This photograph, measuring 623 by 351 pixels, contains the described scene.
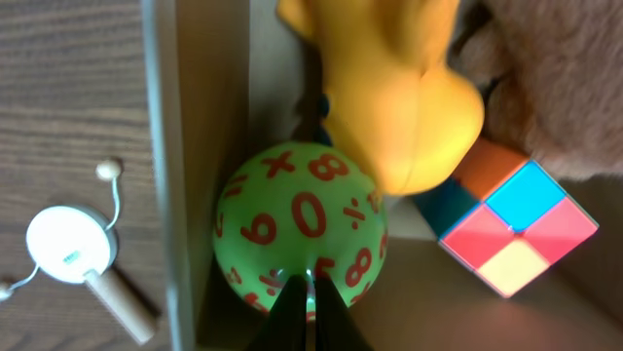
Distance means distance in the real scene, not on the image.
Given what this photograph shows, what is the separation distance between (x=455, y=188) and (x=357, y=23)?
0.089m

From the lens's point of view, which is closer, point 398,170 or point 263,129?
point 398,170

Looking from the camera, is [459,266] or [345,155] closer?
[345,155]

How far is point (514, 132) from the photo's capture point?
0.417ft

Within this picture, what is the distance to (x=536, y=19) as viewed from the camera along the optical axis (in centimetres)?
10.5

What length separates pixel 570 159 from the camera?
11.3cm

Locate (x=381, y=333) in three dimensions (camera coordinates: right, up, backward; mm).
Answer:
(27, -62, -123)

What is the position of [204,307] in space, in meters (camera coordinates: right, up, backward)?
(-0.038, -0.046, -0.111)

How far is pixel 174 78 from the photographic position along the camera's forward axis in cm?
7.2

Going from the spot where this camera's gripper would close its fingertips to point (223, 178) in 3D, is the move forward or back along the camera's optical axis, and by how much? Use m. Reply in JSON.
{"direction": "forward", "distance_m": 0.027}

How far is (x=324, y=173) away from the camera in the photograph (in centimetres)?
10.4

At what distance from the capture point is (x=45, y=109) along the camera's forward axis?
172mm

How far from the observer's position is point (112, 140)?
0.177m

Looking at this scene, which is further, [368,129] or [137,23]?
[137,23]

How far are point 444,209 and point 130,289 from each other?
20.5cm

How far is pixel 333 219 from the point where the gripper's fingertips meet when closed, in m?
0.022

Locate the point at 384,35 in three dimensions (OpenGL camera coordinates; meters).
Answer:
(0.023, 0.045, -0.100)

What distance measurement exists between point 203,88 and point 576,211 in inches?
6.00

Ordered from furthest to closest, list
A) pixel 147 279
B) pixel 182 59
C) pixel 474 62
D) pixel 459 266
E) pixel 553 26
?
pixel 147 279 > pixel 459 266 > pixel 474 62 > pixel 553 26 > pixel 182 59

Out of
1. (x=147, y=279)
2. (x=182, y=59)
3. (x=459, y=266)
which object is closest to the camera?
(x=182, y=59)

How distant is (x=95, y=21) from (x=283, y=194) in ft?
0.469

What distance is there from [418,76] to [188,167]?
3.04 inches

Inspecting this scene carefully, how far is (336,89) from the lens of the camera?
117mm

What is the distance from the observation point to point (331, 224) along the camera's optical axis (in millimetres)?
95

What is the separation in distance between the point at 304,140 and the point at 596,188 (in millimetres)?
151

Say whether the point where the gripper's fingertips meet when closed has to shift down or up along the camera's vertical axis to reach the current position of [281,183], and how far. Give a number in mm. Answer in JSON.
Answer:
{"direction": "up", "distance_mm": 31}

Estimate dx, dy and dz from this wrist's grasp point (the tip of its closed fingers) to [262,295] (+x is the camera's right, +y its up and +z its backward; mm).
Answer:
(-15, -3, -2)
